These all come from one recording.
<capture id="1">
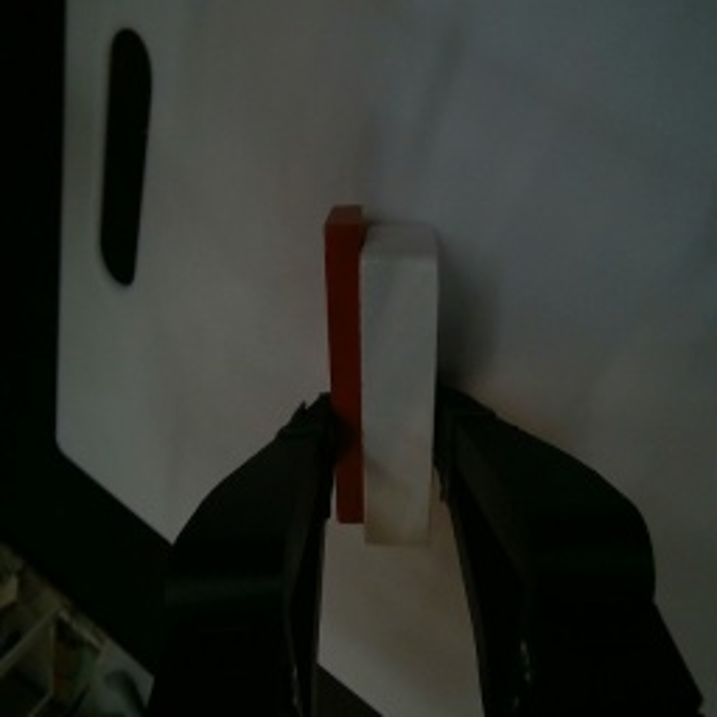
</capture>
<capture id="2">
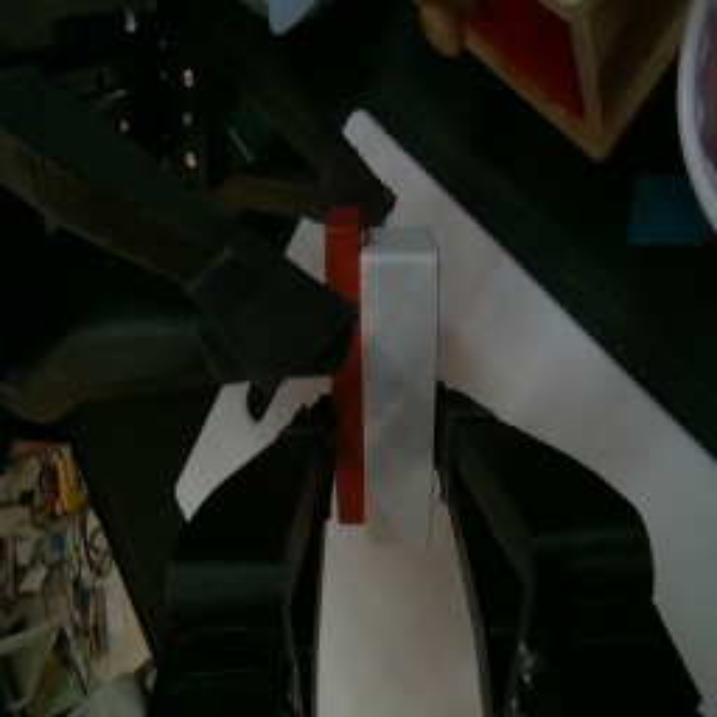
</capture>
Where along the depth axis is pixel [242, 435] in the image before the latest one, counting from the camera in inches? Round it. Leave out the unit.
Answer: 8
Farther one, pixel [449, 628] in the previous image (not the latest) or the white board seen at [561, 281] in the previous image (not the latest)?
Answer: pixel [449, 628] in the previous image (not the latest)
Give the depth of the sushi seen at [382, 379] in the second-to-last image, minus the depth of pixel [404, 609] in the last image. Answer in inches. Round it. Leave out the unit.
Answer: -5
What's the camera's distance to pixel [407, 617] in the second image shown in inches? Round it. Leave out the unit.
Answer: 10
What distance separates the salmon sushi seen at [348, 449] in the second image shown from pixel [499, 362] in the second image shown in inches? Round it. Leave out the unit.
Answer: 5
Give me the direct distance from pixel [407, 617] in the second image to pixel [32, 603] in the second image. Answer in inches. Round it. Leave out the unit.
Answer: 94
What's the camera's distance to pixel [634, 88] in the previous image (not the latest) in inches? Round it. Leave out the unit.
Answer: 4
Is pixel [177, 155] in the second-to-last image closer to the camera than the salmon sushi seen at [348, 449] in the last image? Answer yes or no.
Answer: No
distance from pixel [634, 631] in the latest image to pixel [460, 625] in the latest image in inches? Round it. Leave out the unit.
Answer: 7
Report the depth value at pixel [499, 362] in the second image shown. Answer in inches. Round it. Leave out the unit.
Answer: 9
